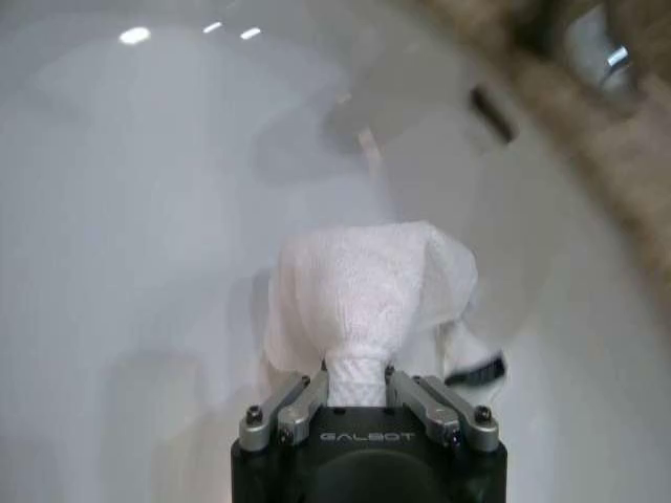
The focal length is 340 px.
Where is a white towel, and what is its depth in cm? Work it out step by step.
Location: (352, 288)
Edge pixels: (284, 246), (408, 333)
Apparent span = √((408 − 284)² + (333 − 246)²) = 151 px
Real span ≈ 8.2 cm
Depth = focal length × real span / apparent span = 340 × 8.2 / 151 = 18.5 cm
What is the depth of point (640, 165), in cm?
20.1
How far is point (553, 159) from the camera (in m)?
0.228
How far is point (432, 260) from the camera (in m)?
0.202
